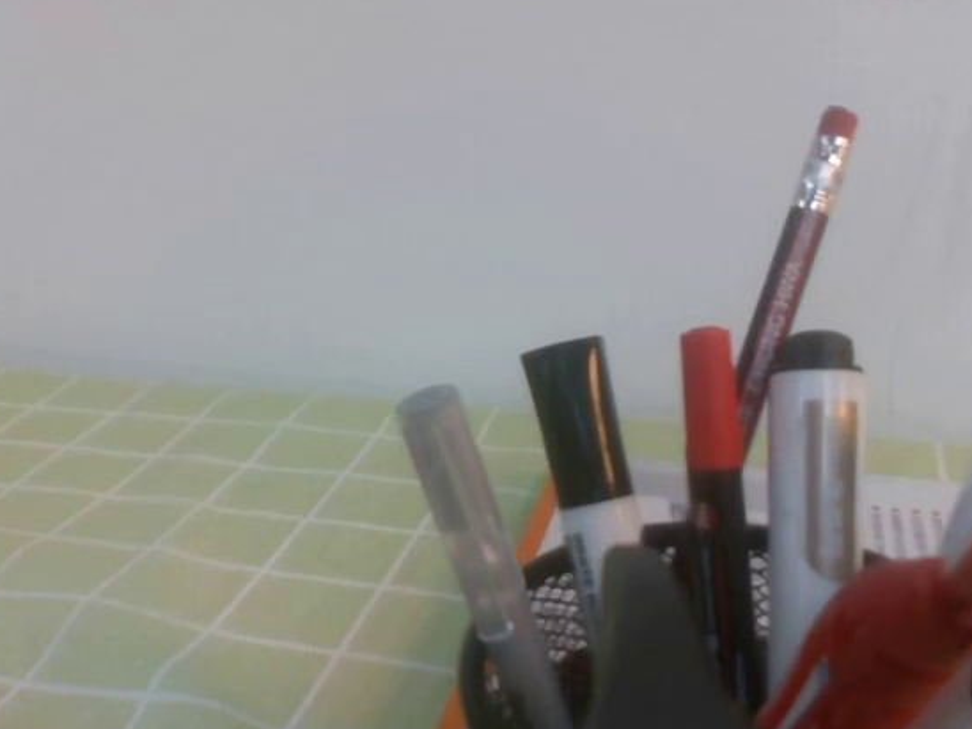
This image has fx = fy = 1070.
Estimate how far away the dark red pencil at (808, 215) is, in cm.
20.1
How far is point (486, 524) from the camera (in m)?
0.17
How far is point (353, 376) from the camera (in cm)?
55.6
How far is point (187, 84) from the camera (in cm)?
51.1
